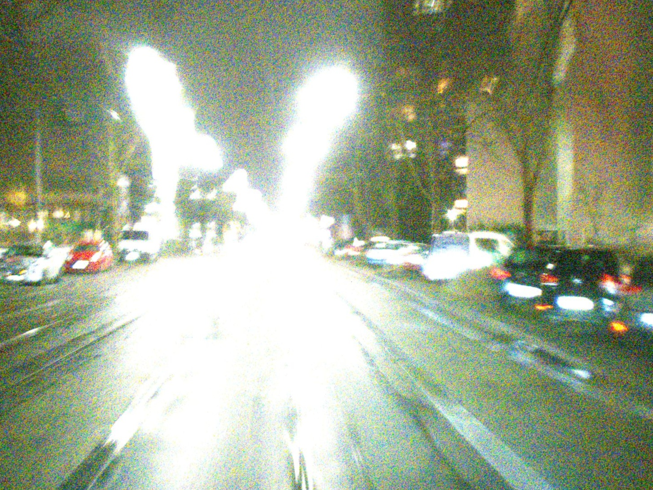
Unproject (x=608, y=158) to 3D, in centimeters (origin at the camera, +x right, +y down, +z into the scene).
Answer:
(1286, -377, 3344)

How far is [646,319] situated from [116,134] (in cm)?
3390

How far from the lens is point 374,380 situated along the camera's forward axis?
817 cm

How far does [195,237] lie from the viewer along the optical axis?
74.7 metres

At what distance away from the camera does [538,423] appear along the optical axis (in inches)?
256

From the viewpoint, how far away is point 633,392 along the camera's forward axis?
26.3ft

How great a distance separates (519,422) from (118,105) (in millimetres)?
36280

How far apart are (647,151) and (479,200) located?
2124 cm

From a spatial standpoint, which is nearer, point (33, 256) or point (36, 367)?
point (36, 367)

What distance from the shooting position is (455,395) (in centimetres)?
757

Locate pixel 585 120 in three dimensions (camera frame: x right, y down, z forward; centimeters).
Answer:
(1178, -541, 3333)

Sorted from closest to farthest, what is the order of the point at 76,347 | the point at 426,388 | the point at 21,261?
the point at 426,388, the point at 76,347, the point at 21,261

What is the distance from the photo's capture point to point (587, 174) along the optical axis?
33.8m

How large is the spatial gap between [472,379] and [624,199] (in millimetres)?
27533

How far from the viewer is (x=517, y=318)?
589 inches

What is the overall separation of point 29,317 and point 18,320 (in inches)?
18.1

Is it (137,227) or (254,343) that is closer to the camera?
(254,343)

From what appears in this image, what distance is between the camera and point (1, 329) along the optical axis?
12.4 m

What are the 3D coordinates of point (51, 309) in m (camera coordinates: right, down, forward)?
(-6.23, 1.39, 16.25)

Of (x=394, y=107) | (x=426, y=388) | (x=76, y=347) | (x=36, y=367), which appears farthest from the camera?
(x=394, y=107)

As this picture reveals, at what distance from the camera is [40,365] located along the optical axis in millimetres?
8862

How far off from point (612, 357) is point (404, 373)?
324 centimetres

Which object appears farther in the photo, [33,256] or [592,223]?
[592,223]
